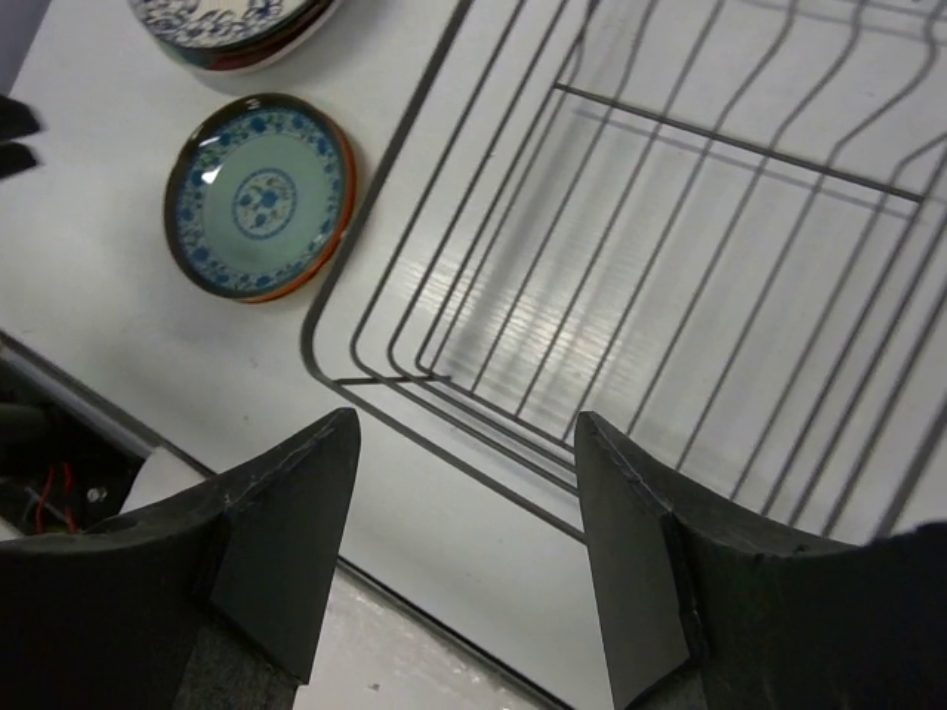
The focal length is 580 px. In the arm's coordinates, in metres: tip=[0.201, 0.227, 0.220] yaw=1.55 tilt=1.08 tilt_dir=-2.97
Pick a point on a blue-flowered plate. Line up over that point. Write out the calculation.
Blue-flowered plate: pixel (261, 184)
Where the gripper would land: (597, 441)
Error right in the image ≈ -0.233 m
Error up in the image ≈ 0.184 m
Image right, in the arm's axes = (cos(yaw), sin(yaw)) = (cos(1.55), sin(1.55)) = (0.021, 1.000)
Image up, in the arm's axes = (-sin(yaw), cos(yaw)) = (-1.000, 0.021)
Move = error right · image right + error up · image up = -0.233 · (0.021, 1.000) + 0.184 · (-1.000, 0.021) = (-0.189, -0.229) m
Goal = tip + move = (0.201, 0.227) + (-0.189, -0.229) = (0.012, -0.002) m
Length of the move = √((-0.189)² + (-0.229)²) = 0.297 m
Already lined up (within 0.02 m)? 0.297 ≥ 0.02, so no
